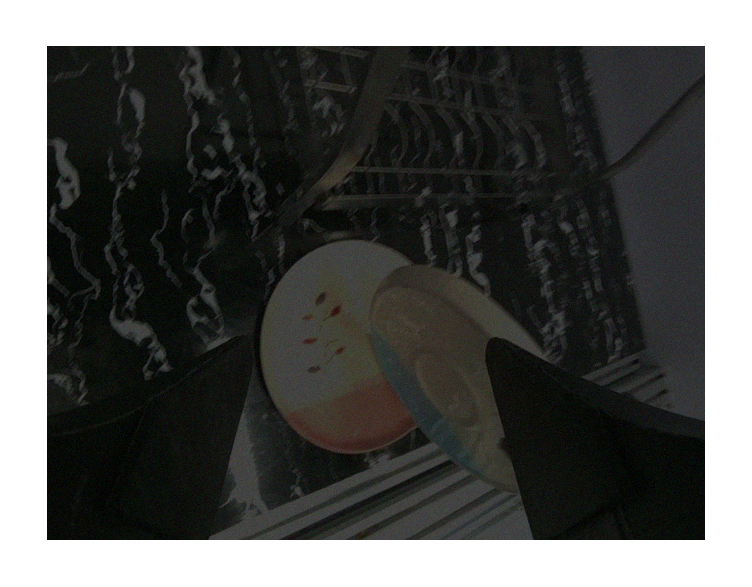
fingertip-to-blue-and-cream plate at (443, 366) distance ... 15.1 centimetres.
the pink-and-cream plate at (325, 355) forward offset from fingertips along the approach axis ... 12.5 centimetres.
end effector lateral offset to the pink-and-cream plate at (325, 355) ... Left by 4.9 centimetres.
